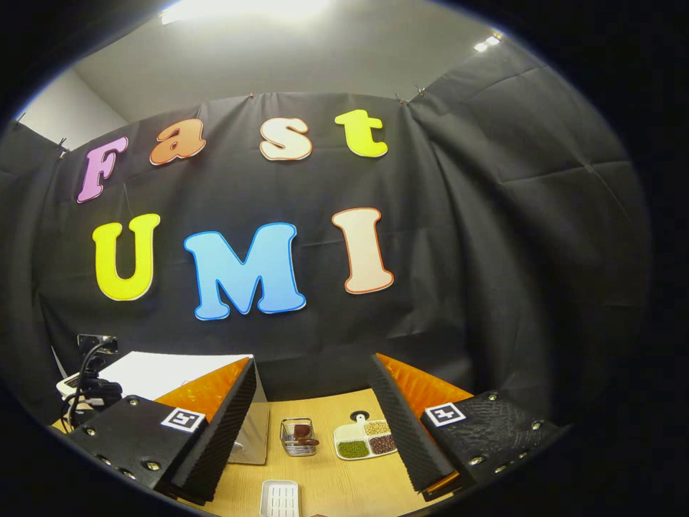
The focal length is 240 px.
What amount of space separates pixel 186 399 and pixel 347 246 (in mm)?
661

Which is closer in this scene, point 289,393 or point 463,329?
point 289,393

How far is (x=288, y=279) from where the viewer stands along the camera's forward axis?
2.138 ft

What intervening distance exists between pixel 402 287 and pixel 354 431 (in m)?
0.519

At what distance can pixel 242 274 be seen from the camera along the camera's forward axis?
614 mm

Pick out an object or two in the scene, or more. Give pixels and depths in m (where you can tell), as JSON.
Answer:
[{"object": "small wire basket", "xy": [298, 436]}, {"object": "divided dish", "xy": [366, 439]}, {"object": "microwave", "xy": [171, 370], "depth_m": 0.356}, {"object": "white ribbed tray", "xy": [280, 497]}]

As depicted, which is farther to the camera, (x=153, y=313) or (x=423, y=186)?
(x=423, y=186)

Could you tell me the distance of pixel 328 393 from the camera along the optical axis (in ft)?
2.016

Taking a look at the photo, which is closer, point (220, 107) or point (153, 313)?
point (153, 313)

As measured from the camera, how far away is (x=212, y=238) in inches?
23.45

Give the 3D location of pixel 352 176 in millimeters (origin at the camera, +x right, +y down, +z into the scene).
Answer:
(34, -321, 753)

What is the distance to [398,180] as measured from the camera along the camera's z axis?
2.607ft

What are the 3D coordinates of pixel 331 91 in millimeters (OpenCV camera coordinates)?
(-13, -909, 827)

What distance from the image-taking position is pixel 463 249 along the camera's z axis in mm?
756

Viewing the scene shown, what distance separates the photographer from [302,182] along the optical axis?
69.7 cm

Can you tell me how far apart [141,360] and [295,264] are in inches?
22.25

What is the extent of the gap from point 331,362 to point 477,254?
0.620 metres

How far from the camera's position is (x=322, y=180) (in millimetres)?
718
